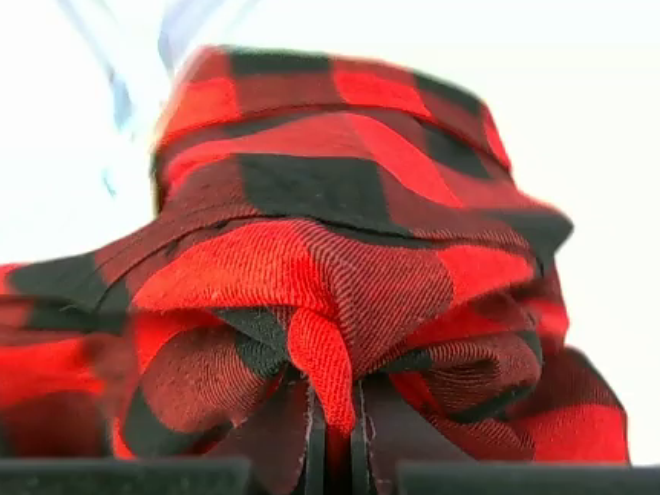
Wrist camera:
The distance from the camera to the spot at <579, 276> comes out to 21.9 inches.
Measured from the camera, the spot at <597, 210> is 23.1 inches away.
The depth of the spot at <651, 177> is 23.4 inches.
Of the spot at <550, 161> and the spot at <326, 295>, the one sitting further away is the spot at <550, 161>.
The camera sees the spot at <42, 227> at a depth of 29.7 inches.
